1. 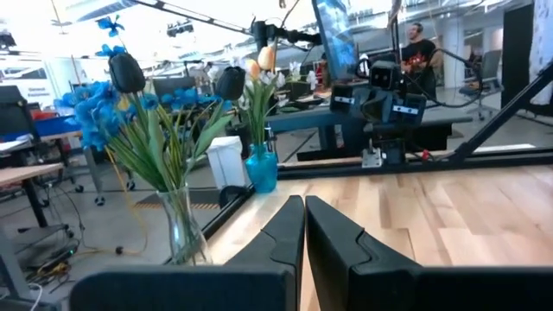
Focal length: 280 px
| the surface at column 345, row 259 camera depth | 0.061 metres. |
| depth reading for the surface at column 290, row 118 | 1.138 metres. |
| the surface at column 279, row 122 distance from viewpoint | 1.158 metres. |
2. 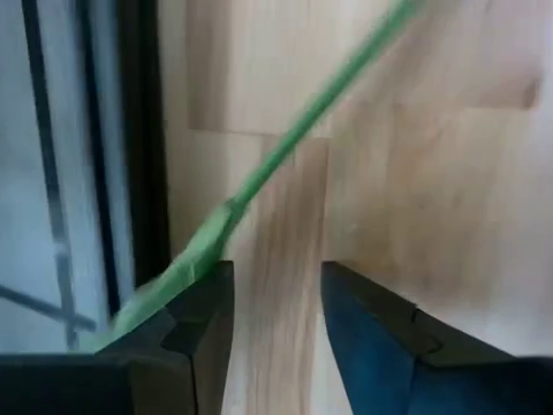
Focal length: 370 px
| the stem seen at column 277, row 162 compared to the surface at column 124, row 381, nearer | The surface at column 124, row 381. |
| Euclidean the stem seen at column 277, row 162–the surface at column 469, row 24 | 0.055 metres. |
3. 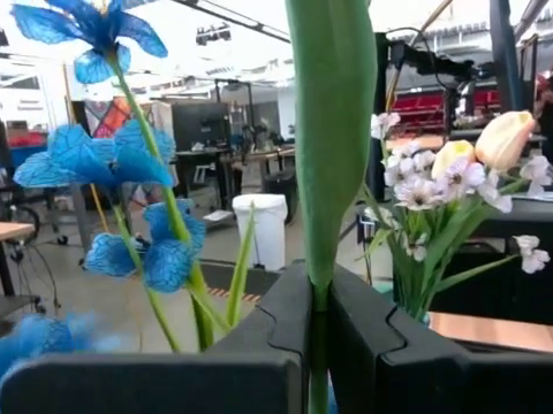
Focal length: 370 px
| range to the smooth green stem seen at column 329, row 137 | 0.080 metres. |
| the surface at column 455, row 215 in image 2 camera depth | 0.100 metres. |
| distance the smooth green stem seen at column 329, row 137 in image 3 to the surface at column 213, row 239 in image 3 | 4.035 metres. |
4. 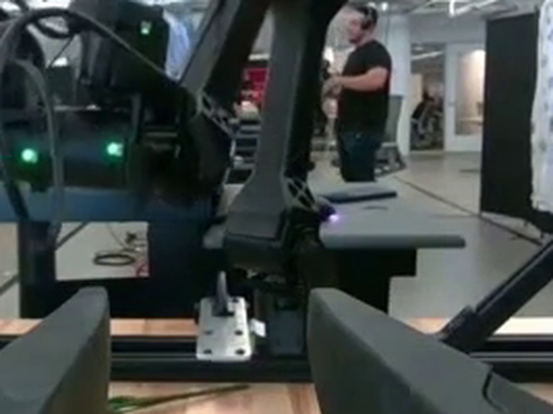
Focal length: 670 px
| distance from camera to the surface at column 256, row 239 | 0.600 metres. |
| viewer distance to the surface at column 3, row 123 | 0.429 metres. |
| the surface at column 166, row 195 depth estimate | 0.495 metres. |
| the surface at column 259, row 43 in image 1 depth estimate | 1.191 metres. |
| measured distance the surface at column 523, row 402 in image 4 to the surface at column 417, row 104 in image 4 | 5.234 metres. |
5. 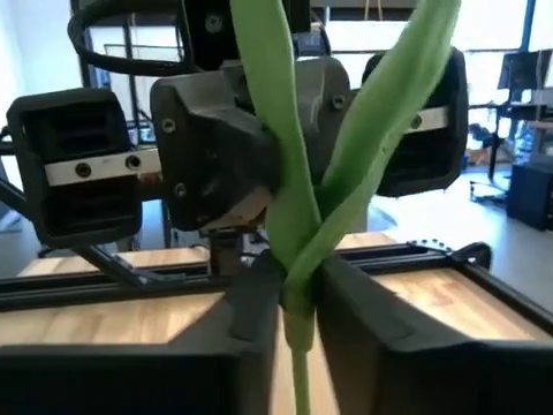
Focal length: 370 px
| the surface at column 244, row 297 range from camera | 0.074 metres. |
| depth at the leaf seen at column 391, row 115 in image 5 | 0.079 metres. |
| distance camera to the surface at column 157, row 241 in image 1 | 2.405 metres. |
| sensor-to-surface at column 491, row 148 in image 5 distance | 4.003 metres. |
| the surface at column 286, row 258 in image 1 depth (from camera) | 0.061 metres. |
